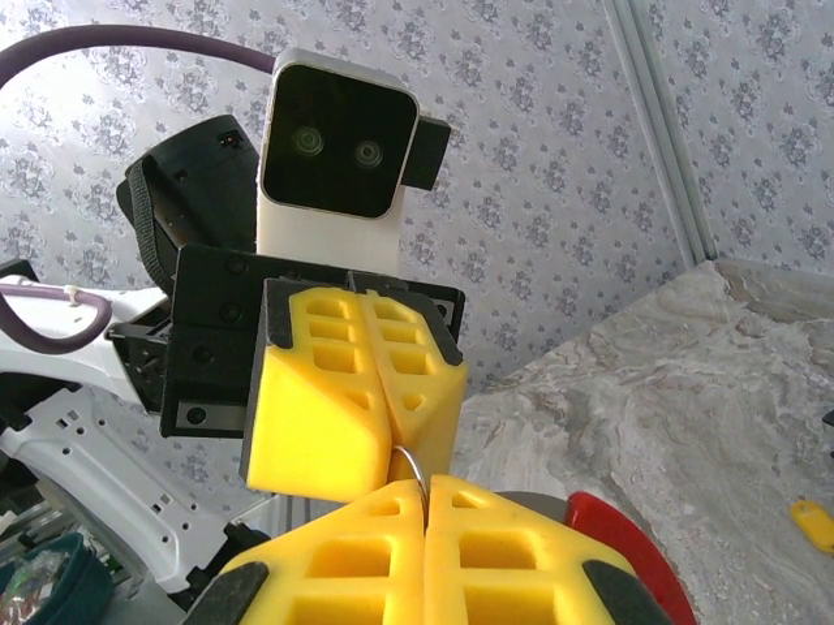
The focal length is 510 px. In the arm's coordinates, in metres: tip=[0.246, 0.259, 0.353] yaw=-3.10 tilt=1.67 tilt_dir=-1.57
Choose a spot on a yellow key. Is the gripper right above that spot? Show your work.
Yellow key: at (811, 525)
Going straight down, the gripper lands: below the picture
Error right in the picture ~ 0.179 m
Error up in the picture ~ 0.233 m
Picture right, in the arm's axes = (cos(yaw), sin(yaw)) = (cos(-3.10), sin(-3.10)) = (-0.999, -0.042)
Picture up, in the arm's axes = (-sin(yaw), cos(yaw)) = (0.042, -0.999)
Move = error right * picture right + error up * picture up = 0.179 * (-0.999, -0.042) + 0.233 * (0.042, -0.999) = (-0.169, -0.240) m
Target = tip + move = (0.246, 0.259) + (-0.169, -0.240) = (0.077, 0.019) m
Length of the move = sqrt((-0.169)**2 + (-0.240)**2) = 0.294 m
Lined up (within 0.02 m)? 0.294 >= 0.02, so no
